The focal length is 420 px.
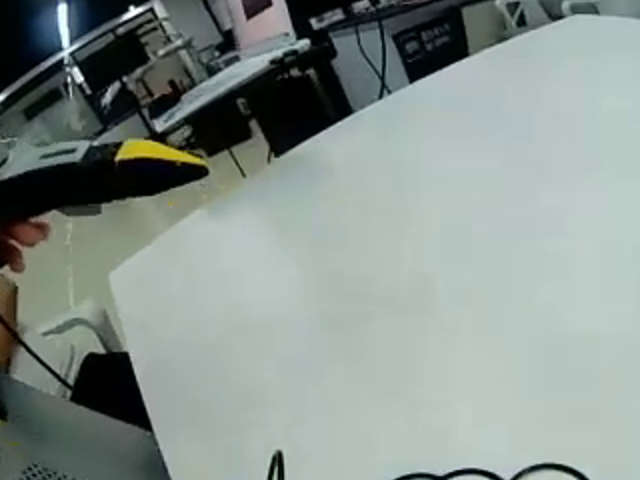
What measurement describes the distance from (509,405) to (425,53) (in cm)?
216.6

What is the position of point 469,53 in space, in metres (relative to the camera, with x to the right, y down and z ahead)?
(0.837, -1.058, 2.099)

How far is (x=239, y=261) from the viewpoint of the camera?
356 mm

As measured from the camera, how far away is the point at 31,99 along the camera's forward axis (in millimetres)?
4256

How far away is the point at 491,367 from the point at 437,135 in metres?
0.299

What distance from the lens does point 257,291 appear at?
0.307m

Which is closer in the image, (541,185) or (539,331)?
(539,331)

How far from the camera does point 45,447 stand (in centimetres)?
15.8

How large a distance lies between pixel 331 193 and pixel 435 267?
16.5 cm

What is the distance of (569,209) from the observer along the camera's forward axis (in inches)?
10.01

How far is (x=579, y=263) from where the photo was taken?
21.2 cm

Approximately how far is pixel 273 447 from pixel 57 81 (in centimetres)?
570.7

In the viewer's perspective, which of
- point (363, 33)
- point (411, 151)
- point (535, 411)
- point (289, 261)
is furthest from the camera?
point (363, 33)

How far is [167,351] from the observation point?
0.945 feet

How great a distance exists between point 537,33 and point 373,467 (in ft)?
2.894

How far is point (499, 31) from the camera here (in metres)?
2.112

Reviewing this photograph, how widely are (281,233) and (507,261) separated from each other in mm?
198

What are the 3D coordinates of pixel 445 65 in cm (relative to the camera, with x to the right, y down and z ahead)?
(67.8, -94.9, 207.2)

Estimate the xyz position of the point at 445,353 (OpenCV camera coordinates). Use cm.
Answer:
(6.3, 5.4, 19.9)

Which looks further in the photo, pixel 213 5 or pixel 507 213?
pixel 213 5

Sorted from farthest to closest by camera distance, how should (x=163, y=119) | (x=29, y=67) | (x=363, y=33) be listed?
1. (x=29, y=67)
2. (x=363, y=33)
3. (x=163, y=119)

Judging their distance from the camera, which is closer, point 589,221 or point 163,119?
point 589,221

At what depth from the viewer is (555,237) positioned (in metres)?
0.237
